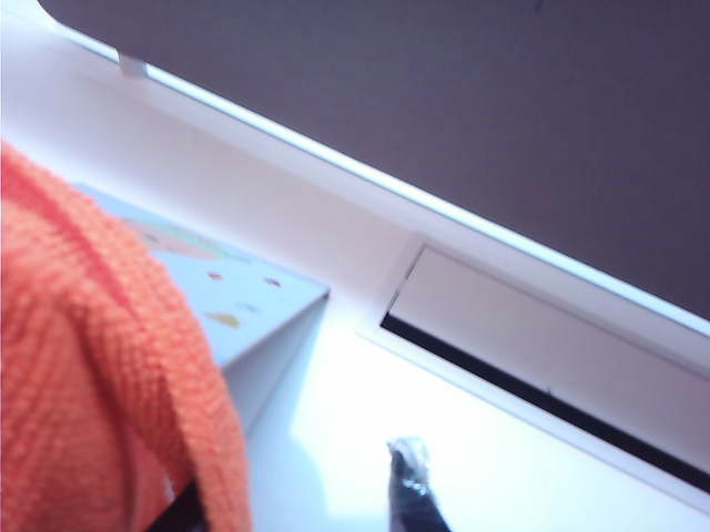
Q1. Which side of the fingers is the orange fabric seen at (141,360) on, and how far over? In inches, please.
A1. left by 1.2 in

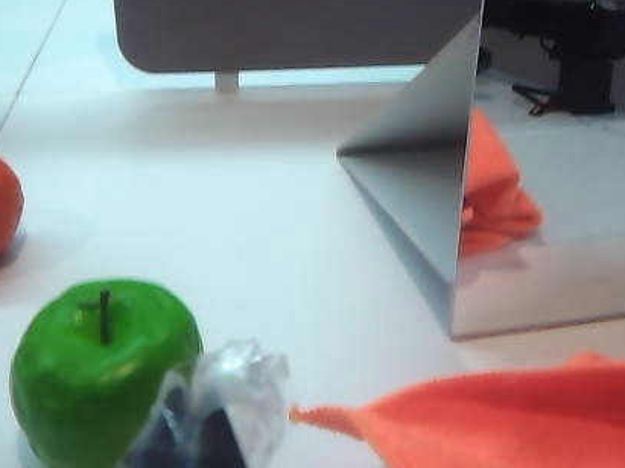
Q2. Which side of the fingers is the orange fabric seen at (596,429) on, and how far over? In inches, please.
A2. right by 5.4 in

